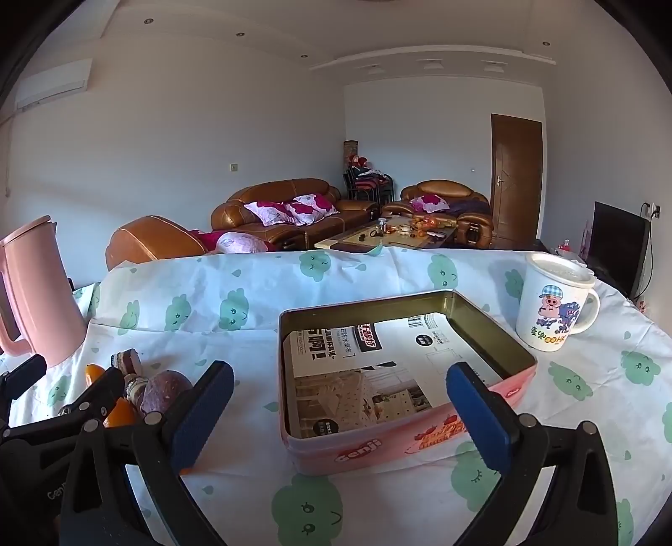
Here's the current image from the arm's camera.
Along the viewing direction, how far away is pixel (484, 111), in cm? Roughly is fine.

293 cm.

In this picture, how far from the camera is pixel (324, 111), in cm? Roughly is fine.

354 cm.

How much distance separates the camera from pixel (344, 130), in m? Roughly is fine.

4.07 m.

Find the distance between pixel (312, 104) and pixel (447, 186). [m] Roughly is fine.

2.45 m.

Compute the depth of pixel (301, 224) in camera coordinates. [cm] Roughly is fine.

252 cm.

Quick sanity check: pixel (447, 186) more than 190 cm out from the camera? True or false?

True.

